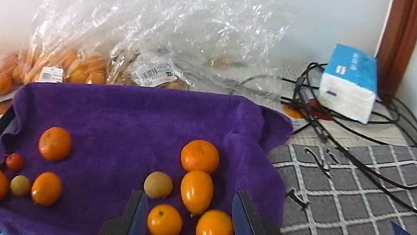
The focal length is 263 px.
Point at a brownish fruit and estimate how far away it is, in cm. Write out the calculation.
Pixel: (158, 184)
Edges: (144, 184), (173, 184)
Size in the image = 173 − 144 = 29 px
Actual size ≈ 2.8 cm
Distance from the camera = focal length × actual size ÷ size in the image = 263 × 2.8 ÷ 29 = 25.4 cm
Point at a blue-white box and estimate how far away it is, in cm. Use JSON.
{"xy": [350, 82], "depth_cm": 31.5}
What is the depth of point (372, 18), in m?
0.390
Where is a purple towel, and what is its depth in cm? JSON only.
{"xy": [134, 123], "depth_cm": 33.1}
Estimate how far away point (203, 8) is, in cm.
33.4
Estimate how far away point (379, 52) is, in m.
0.426
